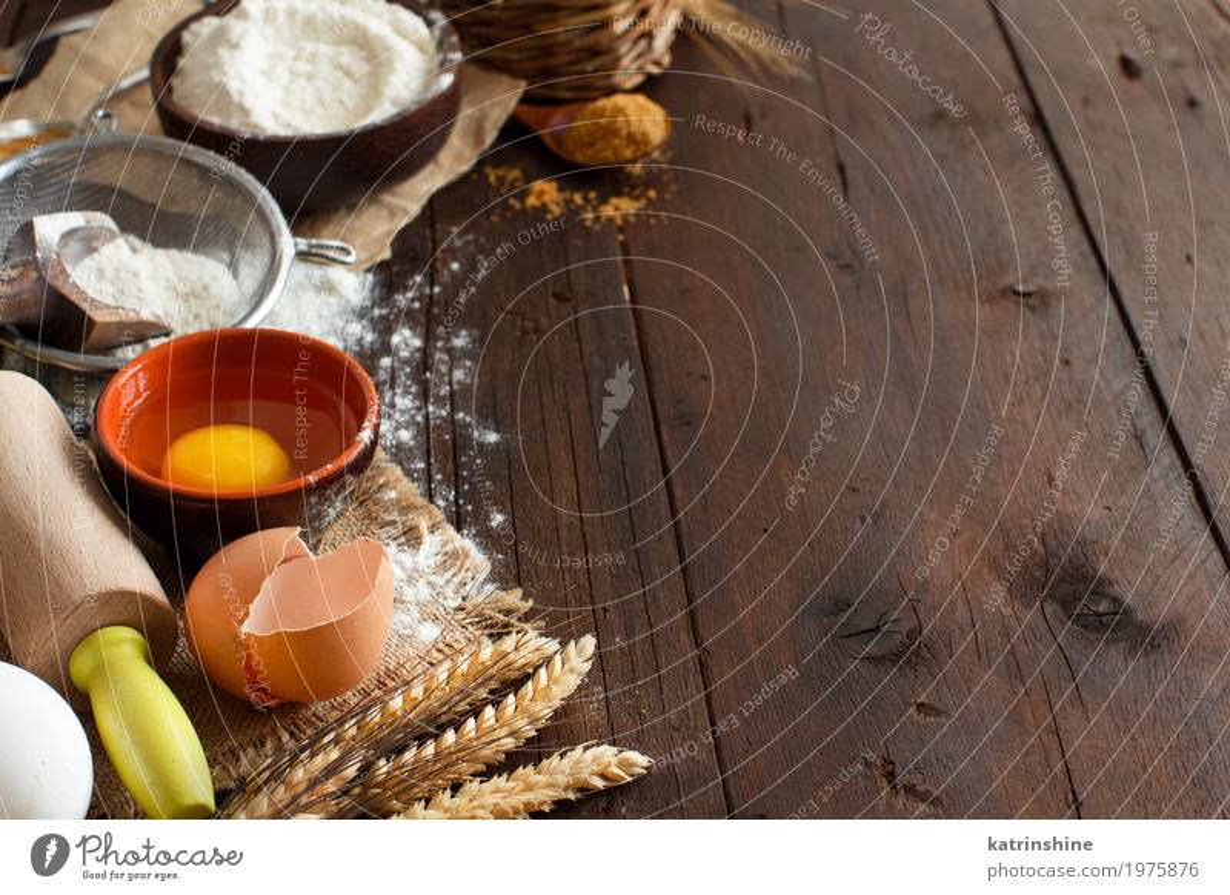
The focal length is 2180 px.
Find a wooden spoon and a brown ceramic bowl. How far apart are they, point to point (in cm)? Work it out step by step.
Wooden spoon: at (557, 125), depth ≈ 87.9 cm
Brown ceramic bowl: at (249, 397), depth ≈ 71.3 cm
Gap in the image plane ≈ 14.9 cm
Depth gap = 87.9 - 71.3 = 16.6 cm
Total distance = √(gap in the image plane² + depth gap²) = √(14.9² + 16.6²) = 22.3 cm
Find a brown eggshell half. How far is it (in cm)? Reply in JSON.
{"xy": [232, 602], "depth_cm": 64.1}
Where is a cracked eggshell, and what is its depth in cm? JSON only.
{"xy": [289, 617], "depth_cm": 64.0}
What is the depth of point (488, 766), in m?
0.66
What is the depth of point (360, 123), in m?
0.83
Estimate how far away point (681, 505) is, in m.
0.74
